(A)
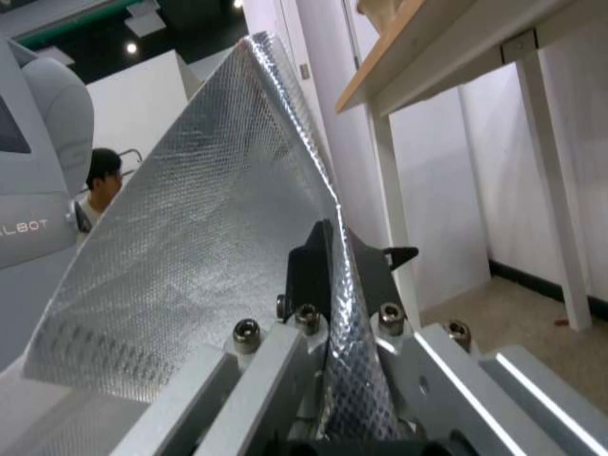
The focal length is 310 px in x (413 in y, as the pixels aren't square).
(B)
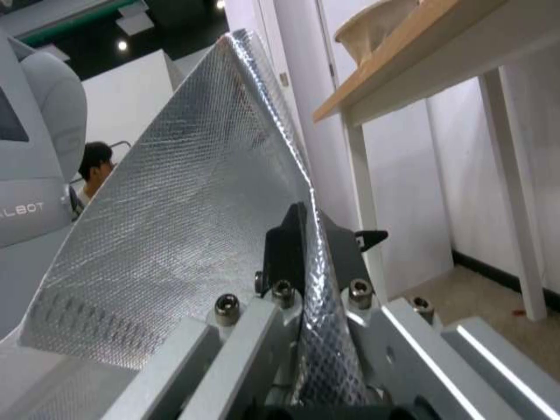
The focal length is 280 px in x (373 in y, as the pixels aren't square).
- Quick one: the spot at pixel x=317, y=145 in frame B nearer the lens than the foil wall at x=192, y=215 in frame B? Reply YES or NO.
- NO.
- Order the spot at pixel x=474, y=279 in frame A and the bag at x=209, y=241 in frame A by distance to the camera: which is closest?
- Pretty sure it's the bag at x=209, y=241 in frame A.
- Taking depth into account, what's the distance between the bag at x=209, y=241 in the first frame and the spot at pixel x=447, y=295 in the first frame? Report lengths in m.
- 1.40 m or so.
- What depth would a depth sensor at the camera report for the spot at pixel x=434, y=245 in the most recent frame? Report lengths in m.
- The depth is 1.36 m.
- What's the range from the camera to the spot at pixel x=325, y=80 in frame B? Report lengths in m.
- It's roughly 1.23 m from the lens.
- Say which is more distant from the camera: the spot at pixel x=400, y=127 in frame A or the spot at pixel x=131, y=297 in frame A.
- I'd go with the spot at pixel x=400, y=127 in frame A.
